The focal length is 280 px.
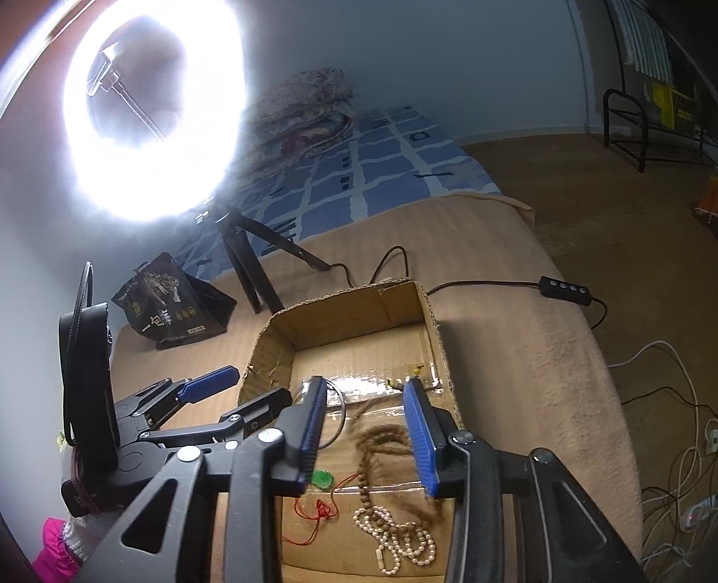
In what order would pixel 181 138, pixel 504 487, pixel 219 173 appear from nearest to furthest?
pixel 504 487, pixel 181 138, pixel 219 173

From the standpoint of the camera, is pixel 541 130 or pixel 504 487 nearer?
pixel 504 487

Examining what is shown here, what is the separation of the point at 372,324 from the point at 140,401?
23.1 cm

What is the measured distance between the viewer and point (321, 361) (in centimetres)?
29.4

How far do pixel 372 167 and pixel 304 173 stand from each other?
272mm

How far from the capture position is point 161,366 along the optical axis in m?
0.43

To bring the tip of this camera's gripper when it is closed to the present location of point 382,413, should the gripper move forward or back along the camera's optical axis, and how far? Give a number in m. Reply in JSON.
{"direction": "forward", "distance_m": 0.106}

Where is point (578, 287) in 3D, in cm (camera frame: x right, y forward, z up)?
(24.6, 24.0, 2.8)

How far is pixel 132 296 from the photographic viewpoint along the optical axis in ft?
1.24

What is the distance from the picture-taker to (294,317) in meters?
0.28

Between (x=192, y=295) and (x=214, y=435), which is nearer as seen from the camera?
(x=214, y=435)

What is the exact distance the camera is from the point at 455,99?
1.07 meters

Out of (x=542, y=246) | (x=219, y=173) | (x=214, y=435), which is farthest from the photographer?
(x=542, y=246)

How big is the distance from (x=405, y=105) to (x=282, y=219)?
0.98 meters

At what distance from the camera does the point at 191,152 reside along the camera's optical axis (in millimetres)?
183

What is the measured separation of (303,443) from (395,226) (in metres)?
0.38

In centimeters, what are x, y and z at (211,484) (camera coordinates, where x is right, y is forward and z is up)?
(-4.5, 6.2, -5.2)

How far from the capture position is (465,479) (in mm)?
61

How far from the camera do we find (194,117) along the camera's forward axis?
0.15 meters

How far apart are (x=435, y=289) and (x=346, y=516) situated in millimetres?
249

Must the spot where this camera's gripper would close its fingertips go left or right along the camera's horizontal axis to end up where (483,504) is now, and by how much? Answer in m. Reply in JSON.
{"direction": "right", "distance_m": 0.028}

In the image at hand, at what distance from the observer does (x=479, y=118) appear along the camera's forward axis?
3.728 feet

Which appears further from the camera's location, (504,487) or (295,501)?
(295,501)

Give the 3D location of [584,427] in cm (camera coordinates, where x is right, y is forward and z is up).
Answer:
(18.7, 15.9, -9.7)

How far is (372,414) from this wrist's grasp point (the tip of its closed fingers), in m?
0.12

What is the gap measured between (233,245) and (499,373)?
0.992 feet

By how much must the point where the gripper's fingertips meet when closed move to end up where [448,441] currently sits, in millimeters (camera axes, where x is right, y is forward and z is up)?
(26, -53, -4)
